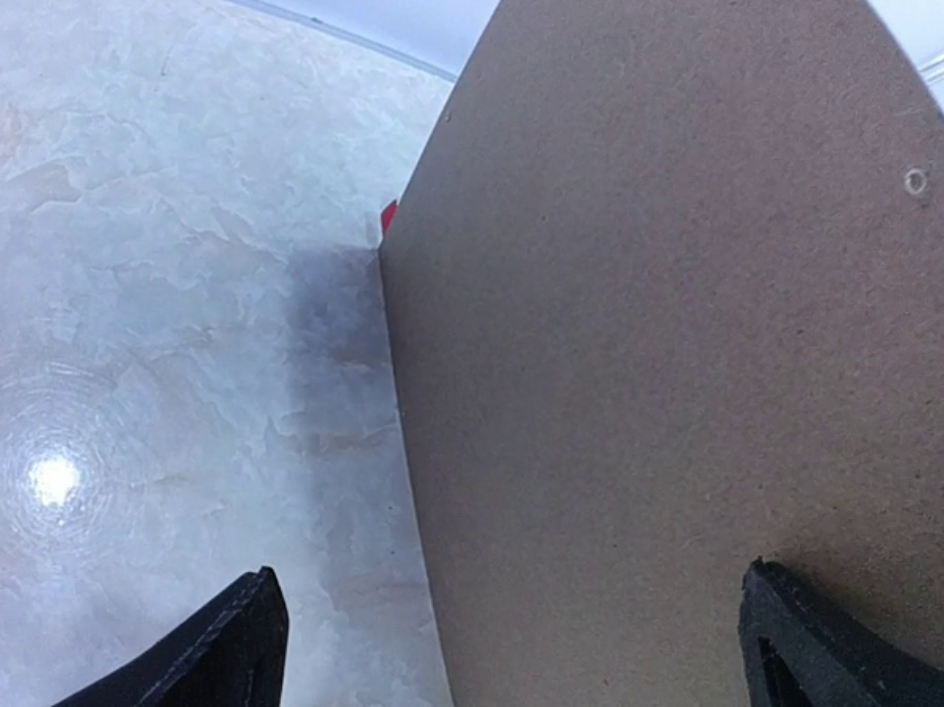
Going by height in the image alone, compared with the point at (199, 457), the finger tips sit lower.
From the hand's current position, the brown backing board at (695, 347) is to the right.
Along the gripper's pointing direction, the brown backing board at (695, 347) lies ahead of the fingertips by 1.6in.
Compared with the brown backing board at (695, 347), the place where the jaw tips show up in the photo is lower.
